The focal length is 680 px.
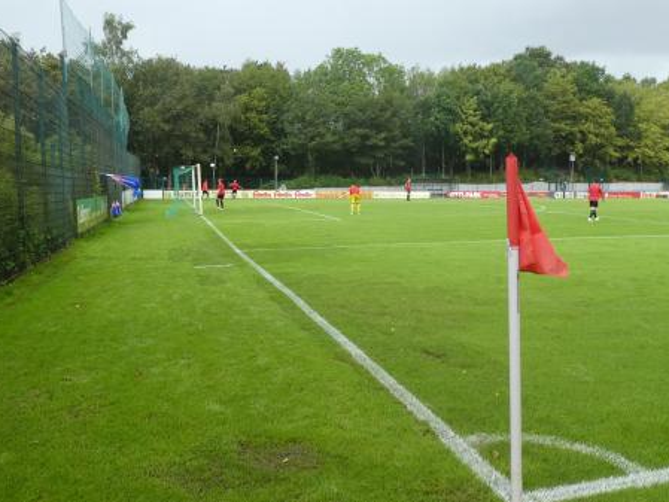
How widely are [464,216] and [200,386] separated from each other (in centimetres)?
2499

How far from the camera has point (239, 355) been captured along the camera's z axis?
6.36 meters

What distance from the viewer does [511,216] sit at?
3.21 m

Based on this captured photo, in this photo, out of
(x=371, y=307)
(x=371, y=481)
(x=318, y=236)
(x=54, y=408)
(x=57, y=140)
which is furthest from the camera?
(x=318, y=236)

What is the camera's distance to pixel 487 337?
6975mm

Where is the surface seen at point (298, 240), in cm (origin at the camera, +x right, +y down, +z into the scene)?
(-95, -28, 1822)

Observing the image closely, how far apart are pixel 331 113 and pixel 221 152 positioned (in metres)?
13.4

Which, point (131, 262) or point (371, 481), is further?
point (131, 262)

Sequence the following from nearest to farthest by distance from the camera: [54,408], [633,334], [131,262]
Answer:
[54,408]
[633,334]
[131,262]

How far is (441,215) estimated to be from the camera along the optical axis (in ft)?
101

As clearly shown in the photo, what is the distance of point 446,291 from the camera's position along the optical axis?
992 cm

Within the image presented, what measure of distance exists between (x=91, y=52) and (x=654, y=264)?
2360 cm

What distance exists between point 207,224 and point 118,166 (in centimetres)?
1094

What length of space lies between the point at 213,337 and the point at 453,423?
3.30m

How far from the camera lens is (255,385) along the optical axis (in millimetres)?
5435

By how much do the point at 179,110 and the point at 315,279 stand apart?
6397 centimetres

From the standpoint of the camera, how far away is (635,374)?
5569mm

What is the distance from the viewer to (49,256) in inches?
567

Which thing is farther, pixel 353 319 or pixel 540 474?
pixel 353 319

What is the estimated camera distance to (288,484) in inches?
145

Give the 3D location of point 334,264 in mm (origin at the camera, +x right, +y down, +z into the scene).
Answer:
(5, 261, 13155)

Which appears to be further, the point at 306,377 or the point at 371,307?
the point at 371,307

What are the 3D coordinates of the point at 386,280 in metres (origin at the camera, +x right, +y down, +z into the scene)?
(0.85, 0.48, 10.97)
